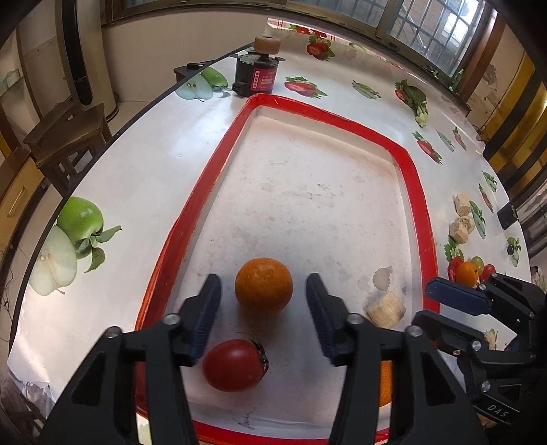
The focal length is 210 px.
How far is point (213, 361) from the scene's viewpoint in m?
0.09

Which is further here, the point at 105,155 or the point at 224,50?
the point at 224,50

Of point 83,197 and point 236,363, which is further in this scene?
point 83,197

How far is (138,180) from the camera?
0.16 meters

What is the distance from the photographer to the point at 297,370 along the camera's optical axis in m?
0.11

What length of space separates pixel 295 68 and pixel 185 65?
1263 mm

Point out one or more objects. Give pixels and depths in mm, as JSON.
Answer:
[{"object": "wooden wheel", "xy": [267, 45], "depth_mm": 193}, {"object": "red-rimmed white tray", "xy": [219, 161], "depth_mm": 159}, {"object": "orange", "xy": [263, 285], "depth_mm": 110}, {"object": "red tomato", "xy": [235, 365], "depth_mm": 87}]

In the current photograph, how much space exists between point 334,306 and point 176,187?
0.15 metres

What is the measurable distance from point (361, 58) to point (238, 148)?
0.50 m

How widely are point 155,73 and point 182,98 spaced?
158.8 centimetres

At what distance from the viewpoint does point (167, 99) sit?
20.0cm

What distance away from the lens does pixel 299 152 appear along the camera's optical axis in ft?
0.68

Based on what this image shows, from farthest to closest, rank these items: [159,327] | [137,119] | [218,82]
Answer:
[218,82] > [137,119] > [159,327]

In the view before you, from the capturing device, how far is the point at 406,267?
16.4cm

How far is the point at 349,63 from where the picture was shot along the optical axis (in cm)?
40.1

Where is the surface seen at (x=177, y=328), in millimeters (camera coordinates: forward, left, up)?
(72, 34, -41)

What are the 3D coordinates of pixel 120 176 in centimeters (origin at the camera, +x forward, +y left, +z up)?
(15.1, 12.4, 4.2)

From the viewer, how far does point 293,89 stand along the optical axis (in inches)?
11.54
